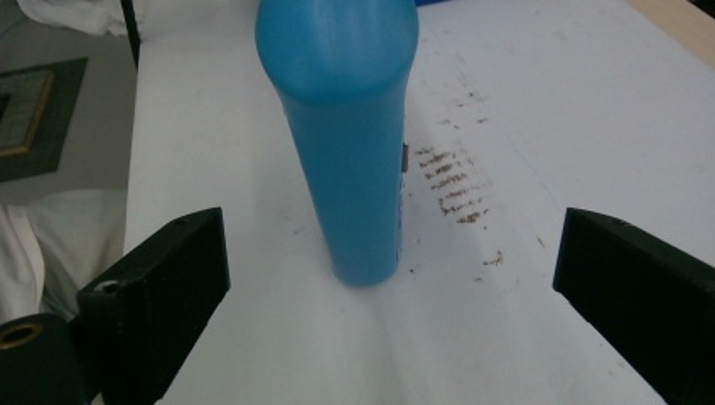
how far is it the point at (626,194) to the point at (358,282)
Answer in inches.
Approximately 7.8 in

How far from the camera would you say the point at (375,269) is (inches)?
Approximately 8.1 in

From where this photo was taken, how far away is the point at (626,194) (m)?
Approximately 0.256 m

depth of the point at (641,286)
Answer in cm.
Approximately 7.3 cm

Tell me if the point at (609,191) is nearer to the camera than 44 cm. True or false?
True

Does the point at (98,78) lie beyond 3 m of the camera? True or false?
False

